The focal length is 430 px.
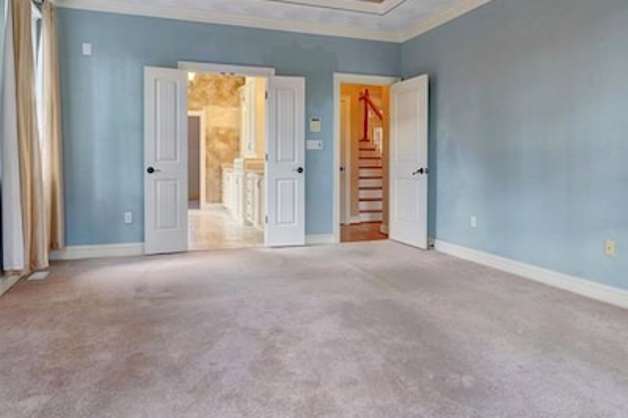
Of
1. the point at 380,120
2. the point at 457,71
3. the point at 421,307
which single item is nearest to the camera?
the point at 421,307

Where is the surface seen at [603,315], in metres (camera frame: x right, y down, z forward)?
(2.02, 0.72, 3.06)

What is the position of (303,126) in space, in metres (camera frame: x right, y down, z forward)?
(-0.13, -1.06, 5.33)

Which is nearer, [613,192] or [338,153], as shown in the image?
[613,192]

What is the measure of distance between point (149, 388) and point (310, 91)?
412cm

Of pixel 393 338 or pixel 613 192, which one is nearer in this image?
pixel 393 338

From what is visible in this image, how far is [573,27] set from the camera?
339 centimetres

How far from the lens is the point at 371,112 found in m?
8.70

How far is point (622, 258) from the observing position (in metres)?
3.21

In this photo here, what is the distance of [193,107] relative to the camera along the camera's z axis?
958 centimetres

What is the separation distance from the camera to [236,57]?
503 cm

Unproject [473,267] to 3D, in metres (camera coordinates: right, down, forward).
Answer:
(1.60, 0.57, 4.37)

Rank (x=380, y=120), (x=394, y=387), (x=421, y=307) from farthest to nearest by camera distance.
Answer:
(x=380, y=120) → (x=421, y=307) → (x=394, y=387)

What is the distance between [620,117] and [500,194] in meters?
1.35

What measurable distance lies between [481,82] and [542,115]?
0.88 meters

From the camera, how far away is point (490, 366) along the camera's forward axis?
230 cm

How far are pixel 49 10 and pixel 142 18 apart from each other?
2.98ft

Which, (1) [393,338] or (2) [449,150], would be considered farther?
(2) [449,150]

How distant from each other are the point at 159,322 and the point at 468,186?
11.3 feet

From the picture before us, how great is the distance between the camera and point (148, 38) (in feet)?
15.4

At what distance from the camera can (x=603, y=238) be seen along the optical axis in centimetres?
333

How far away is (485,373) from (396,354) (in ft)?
1.50

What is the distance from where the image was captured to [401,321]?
2.92 m
